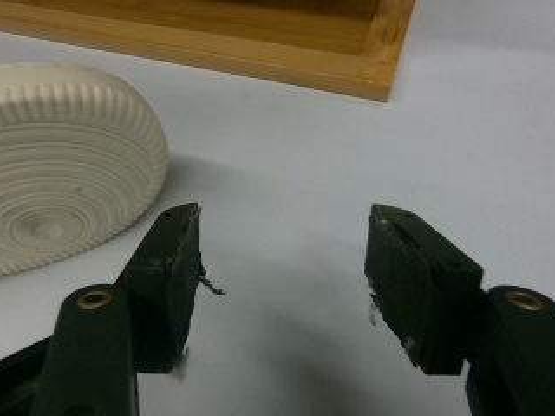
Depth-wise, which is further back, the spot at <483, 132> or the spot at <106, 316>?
spot at <483, 132>
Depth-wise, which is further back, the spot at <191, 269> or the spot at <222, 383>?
spot at <222, 383>
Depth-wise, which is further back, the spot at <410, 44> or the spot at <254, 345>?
spot at <410, 44>
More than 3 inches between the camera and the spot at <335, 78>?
Yes
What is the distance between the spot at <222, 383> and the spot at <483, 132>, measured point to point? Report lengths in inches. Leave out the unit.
6.1
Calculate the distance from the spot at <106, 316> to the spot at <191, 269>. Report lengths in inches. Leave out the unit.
1.2
